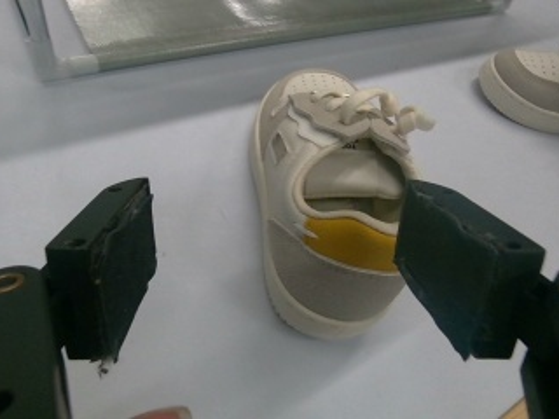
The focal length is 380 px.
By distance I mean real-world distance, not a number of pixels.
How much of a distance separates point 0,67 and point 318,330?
0.244m

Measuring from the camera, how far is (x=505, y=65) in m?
0.318

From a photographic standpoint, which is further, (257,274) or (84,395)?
(257,274)

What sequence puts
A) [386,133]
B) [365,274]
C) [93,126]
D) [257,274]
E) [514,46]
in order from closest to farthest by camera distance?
[365,274], [386,133], [257,274], [93,126], [514,46]

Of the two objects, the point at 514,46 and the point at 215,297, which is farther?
the point at 514,46

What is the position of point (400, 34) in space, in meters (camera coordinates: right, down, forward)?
(0.113, -0.165, 0.364)

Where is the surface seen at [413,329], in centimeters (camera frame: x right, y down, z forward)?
(6.6, 6.0, 19.4)

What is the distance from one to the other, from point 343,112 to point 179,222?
9.8cm

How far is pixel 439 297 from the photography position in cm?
8.9

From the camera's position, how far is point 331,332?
0.552ft

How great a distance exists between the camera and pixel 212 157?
0.736ft

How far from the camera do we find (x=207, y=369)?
0.160 m

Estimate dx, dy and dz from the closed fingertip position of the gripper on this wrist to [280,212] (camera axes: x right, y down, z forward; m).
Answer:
(0.003, 0.006, 0.048)

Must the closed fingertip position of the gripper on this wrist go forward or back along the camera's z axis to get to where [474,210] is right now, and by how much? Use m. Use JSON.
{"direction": "back", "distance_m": 0.020}

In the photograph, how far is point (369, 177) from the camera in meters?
0.173

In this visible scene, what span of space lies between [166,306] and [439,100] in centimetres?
26.6

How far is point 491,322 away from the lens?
77 millimetres

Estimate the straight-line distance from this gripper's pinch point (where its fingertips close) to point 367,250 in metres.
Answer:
0.046

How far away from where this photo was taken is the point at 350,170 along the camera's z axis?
172mm

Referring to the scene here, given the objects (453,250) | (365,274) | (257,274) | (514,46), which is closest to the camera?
(453,250)

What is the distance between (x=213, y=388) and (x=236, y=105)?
175 millimetres

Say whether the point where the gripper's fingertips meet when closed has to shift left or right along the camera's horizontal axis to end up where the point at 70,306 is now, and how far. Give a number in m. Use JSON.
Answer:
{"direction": "left", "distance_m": 0.038}

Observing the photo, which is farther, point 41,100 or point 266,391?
point 41,100

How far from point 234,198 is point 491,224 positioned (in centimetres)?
14.8

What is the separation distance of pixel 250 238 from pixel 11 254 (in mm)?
113

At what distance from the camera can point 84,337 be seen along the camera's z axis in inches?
2.86

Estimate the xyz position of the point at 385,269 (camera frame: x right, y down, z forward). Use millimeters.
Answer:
(38, 22, 139)
